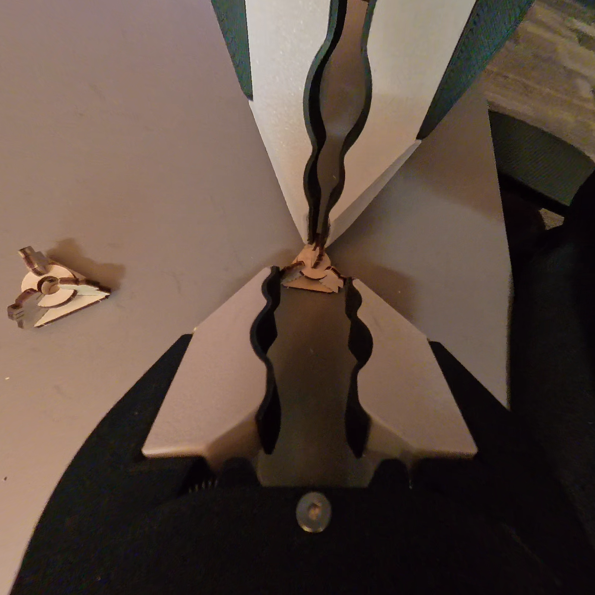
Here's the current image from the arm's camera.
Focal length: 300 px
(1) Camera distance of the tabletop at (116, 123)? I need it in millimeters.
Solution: Around 166 millimeters
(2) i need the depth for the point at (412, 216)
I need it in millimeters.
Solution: Around 191 millimeters
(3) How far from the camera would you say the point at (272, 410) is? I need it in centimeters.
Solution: Around 7.1 centimeters
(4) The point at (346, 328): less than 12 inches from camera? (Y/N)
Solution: Y
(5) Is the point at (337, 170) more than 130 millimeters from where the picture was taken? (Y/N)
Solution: Y
